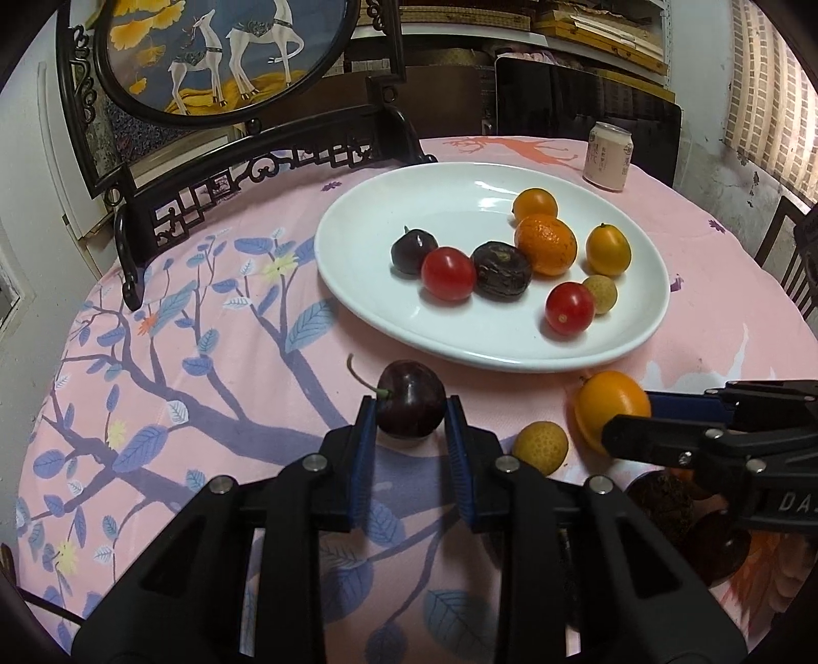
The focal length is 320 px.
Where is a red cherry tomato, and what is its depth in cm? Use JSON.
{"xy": [447, 270], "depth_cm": 17.1}
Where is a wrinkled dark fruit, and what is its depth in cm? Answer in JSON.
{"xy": [504, 268], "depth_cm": 17.5}
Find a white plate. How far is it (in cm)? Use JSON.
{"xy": [455, 201], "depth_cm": 28.1}
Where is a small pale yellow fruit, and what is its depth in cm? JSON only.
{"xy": [541, 443], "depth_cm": 11.2}
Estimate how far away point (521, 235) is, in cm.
19.1
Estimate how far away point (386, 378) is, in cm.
11.5
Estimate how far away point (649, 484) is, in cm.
9.2
